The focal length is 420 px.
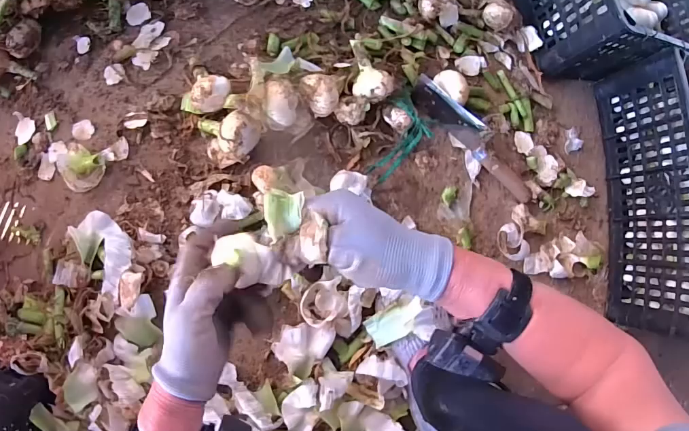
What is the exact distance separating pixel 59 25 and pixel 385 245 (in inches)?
22.59

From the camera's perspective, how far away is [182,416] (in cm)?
27.5

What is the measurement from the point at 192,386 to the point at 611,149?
2.314 feet

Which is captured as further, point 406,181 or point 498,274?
point 406,181

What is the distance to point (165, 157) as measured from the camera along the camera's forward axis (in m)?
0.51

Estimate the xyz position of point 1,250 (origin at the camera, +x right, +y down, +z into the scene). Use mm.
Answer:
(-491, 31, 452)

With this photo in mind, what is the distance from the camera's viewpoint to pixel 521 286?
0.31m

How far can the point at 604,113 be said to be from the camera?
60.7cm

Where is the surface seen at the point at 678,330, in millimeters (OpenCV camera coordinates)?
(487, 131, 436)

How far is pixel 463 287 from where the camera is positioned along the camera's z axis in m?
0.30

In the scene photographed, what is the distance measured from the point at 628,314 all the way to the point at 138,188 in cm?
75.1

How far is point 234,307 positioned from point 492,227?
403 mm

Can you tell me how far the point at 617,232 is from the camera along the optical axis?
595 mm

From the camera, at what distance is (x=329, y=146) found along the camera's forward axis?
1.801 ft

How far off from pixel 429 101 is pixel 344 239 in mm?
336

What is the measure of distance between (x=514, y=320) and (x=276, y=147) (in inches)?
14.12

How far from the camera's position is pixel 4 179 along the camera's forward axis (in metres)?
0.46

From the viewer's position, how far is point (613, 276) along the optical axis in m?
0.59

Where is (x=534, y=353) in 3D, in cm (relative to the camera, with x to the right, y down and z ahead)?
(15.7, 10.4, 29.9)

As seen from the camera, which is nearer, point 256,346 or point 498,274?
point 498,274
